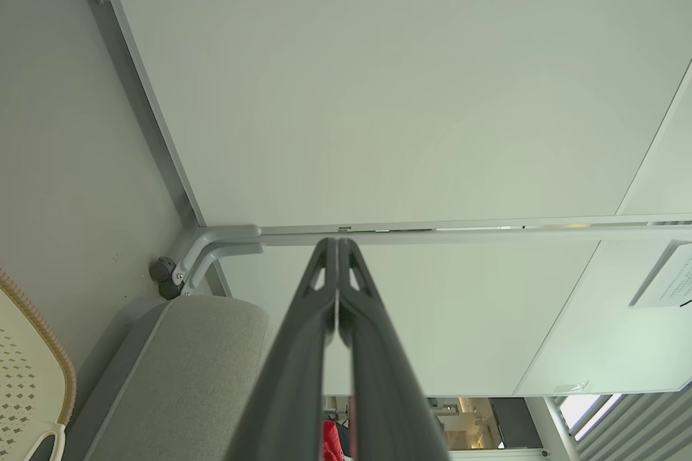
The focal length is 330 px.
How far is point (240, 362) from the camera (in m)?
0.606
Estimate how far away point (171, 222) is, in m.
0.921
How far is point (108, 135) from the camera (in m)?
0.692
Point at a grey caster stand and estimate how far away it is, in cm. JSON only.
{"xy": [220, 242], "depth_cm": 97.6}
